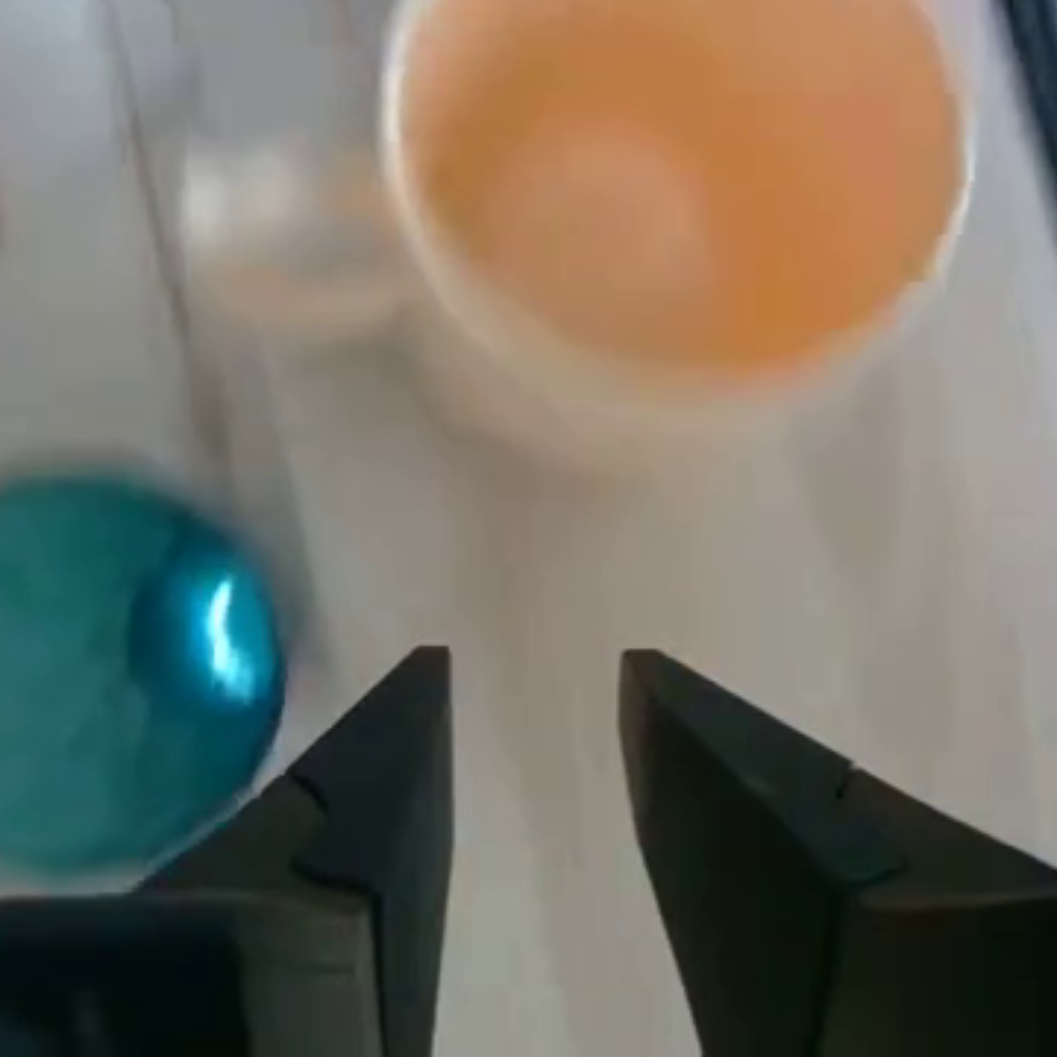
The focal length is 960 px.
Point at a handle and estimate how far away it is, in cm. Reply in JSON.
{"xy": [286, 230], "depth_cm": 22.4}
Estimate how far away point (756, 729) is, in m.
0.085
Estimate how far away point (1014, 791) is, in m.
0.221
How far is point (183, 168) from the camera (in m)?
0.363
